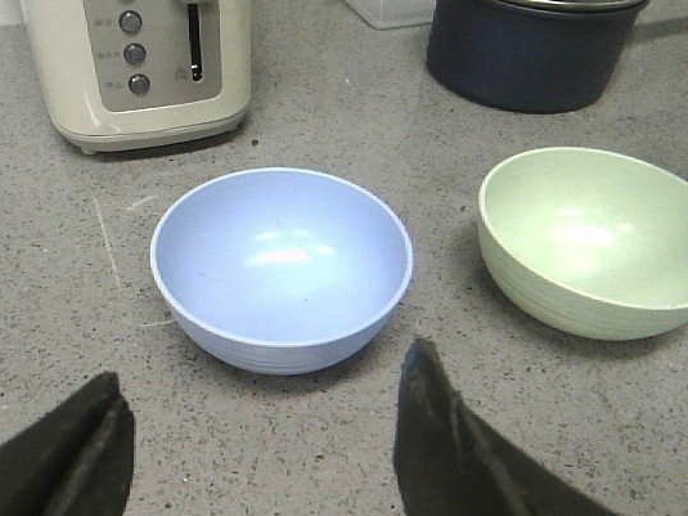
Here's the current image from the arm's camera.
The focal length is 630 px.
L/R offset from the jaws to the blue bowl near <280, 264>: 0.6 centimeters right
the blue bowl near <280, 264> ahead of fingertips along the gripper's pointing direction: 25.9 centimeters
tool tip to the green bowl near <583, 225>: 33.4 centimeters
